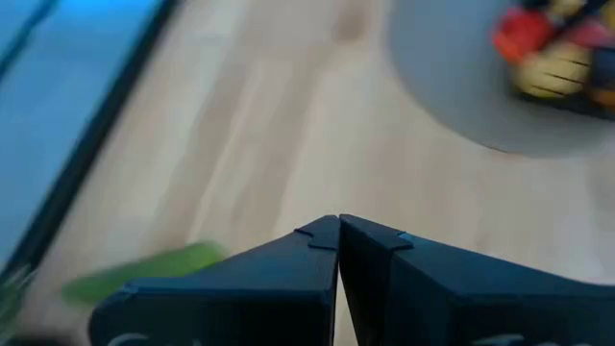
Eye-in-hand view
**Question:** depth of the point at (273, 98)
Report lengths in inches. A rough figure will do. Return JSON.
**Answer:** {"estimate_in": 17}

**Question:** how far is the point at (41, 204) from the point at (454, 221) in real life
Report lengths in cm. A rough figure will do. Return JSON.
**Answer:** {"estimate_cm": 49}

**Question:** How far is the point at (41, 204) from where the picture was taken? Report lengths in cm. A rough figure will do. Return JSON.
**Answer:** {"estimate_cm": 36}

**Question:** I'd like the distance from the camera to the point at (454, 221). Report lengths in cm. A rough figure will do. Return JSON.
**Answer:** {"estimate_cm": 38}

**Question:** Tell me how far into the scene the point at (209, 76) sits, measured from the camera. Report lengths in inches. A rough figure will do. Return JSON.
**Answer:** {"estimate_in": 17}

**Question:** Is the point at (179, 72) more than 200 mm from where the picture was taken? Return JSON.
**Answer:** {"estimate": true}

